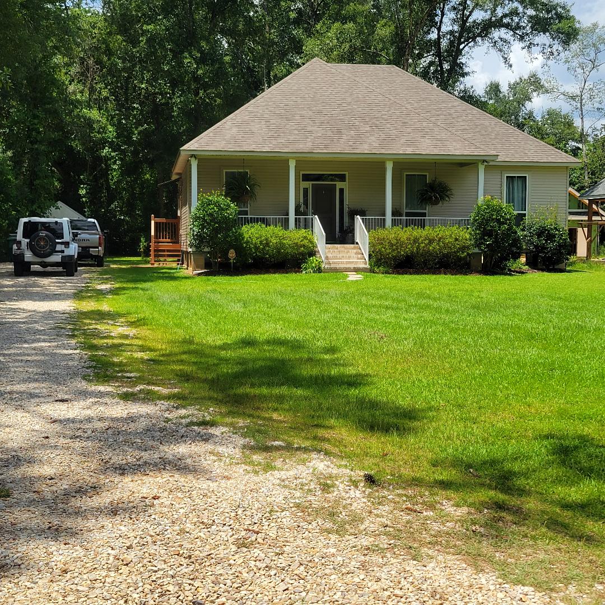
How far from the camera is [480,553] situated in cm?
331

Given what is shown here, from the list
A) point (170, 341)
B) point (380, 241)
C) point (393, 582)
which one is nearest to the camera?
point (393, 582)

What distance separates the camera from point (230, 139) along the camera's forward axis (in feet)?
71.3

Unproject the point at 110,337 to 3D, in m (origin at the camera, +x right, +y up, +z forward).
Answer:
(-2.76, -0.50, 9.52)

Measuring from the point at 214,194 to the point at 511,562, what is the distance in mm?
19563

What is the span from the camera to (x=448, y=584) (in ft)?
9.84

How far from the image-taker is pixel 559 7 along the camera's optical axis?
36562mm

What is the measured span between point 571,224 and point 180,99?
77.2 feet

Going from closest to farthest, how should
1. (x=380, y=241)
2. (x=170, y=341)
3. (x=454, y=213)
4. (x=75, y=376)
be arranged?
(x=75, y=376) → (x=170, y=341) → (x=380, y=241) → (x=454, y=213)

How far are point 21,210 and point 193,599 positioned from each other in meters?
28.2

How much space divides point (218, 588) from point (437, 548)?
1.14m

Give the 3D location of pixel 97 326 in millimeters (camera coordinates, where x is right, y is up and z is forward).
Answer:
(-3260, -379, 10555)

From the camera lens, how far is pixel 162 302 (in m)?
13.1

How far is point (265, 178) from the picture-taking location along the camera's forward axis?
24109 mm

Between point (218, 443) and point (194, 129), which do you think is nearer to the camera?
point (218, 443)

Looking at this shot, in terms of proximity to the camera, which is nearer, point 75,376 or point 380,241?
point 75,376

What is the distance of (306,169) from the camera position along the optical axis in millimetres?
24438

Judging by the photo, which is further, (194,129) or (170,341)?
(194,129)

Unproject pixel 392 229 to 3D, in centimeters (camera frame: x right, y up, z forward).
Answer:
(289, 233, 2114)

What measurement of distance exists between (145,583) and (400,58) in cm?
3752

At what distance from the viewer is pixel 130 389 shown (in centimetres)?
653

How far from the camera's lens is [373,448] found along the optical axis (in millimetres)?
4848

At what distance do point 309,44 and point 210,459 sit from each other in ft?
111
